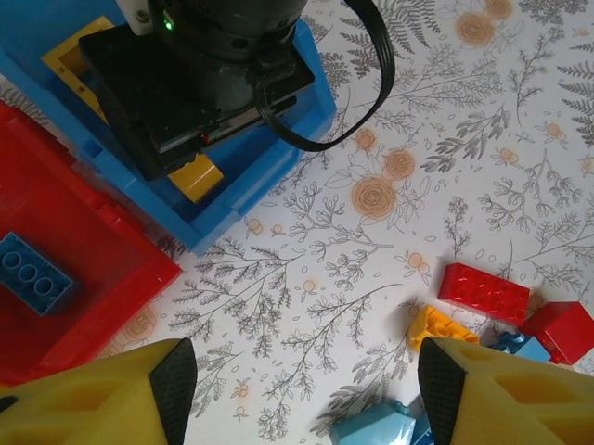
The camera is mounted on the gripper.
If a pointer moved straight across the picture from left to right, would it pass the red lego located at (467, 286) before the blue lego located at (28, 273)?
No.
Suppose a pointer is wrongly resting on the red lego located at (467, 286) instead of the blue lego located at (28, 273). To fix it, should it slide right or left in the picture?
Left.
